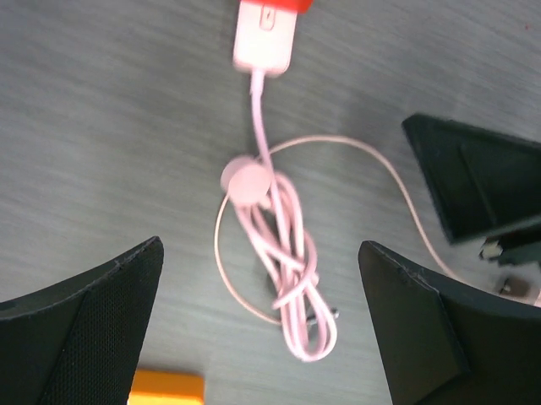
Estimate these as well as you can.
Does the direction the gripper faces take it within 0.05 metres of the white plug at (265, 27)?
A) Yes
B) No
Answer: A)
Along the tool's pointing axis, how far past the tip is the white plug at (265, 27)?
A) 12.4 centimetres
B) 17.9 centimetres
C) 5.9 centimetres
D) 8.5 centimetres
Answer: B)
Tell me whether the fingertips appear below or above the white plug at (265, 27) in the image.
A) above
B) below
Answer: B)
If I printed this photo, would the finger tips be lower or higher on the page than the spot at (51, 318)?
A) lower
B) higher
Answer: B)
